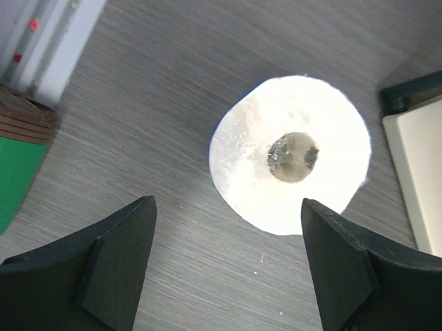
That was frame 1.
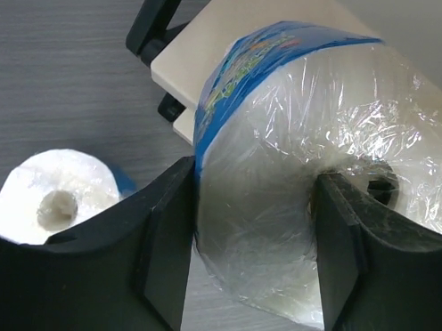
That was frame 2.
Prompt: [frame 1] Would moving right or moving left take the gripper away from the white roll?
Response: Left

